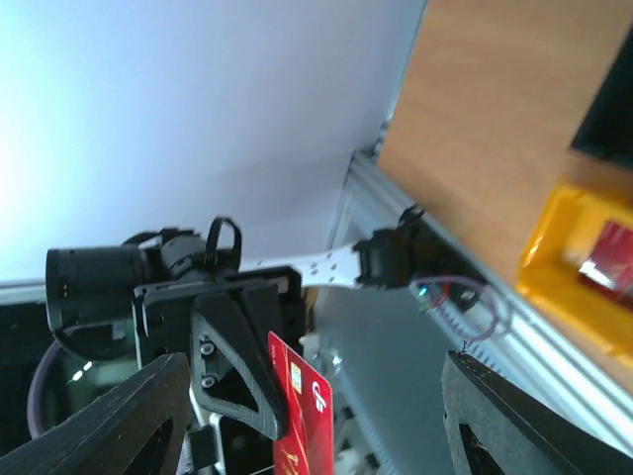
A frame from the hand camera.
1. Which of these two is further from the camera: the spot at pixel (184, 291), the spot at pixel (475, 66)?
the spot at pixel (475, 66)
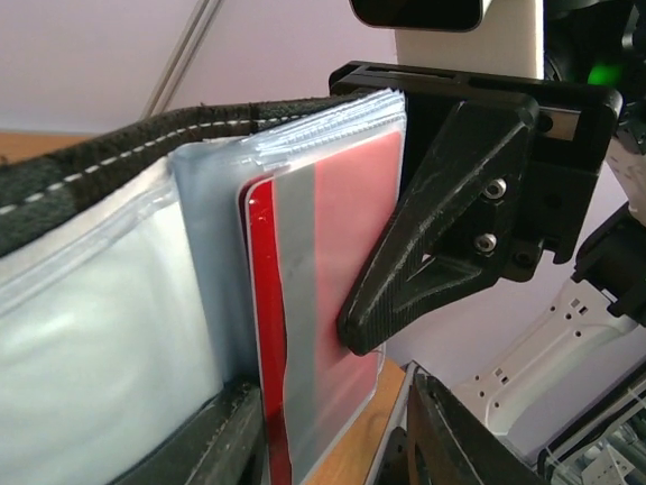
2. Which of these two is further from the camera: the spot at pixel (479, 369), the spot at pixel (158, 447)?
the spot at pixel (479, 369)
